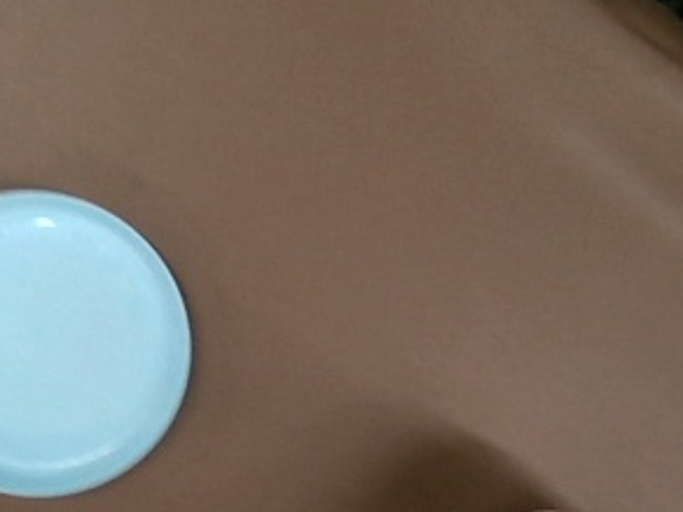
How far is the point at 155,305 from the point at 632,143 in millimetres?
333

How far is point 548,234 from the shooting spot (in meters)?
0.620

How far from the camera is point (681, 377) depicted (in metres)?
0.641

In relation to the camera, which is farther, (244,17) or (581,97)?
(581,97)

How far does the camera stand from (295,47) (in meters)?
0.584

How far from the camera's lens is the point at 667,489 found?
0.641 m

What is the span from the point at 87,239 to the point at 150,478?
158mm

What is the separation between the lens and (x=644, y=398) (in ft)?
2.086

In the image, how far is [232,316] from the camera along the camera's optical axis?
0.579 meters

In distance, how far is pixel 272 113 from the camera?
58.2cm

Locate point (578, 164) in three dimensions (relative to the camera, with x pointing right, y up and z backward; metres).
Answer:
(0.156, 0.058, -0.623)

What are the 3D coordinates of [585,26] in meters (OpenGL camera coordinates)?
(0.157, 0.146, -0.621)

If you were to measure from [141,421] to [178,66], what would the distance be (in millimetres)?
221

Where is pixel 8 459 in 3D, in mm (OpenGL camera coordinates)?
(-209, -127, -544)

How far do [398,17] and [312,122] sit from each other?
0.281 feet

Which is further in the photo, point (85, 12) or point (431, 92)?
point (431, 92)

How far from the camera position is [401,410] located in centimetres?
60.3

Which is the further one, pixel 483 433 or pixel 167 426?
pixel 483 433

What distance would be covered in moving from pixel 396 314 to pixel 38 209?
9.26 inches

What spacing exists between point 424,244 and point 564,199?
100 mm

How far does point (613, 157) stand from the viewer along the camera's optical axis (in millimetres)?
628
